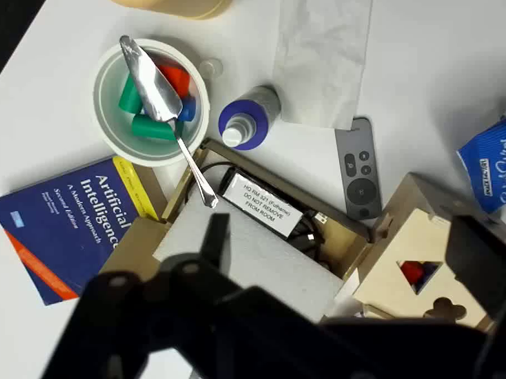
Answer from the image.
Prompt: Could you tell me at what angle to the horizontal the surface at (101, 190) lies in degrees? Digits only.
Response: 1

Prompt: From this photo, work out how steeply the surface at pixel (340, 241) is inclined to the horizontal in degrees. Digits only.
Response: 3

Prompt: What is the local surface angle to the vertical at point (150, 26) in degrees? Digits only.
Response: 90

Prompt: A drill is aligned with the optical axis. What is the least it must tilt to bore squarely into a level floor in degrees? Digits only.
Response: 22

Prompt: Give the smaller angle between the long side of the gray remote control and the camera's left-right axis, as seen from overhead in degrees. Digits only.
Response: 78

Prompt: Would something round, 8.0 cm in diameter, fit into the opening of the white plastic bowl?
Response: yes

